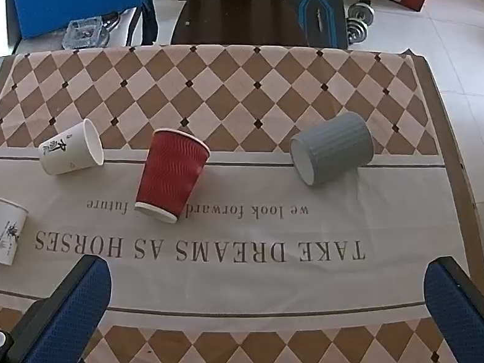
Putting the red cup at (175, 161) into the spot the white printed cup at (72, 150) currently occupies means moving it which way in the image, left or right?
Answer: Left.
If the wrist turned the camera away from the grey cup at (336, 147), would it be turning right or left?
Answer: Left.
Tallying items from right to left across the image, does the red cup at (175, 161) get tallied before the grey cup at (336, 147)?
Answer: No.
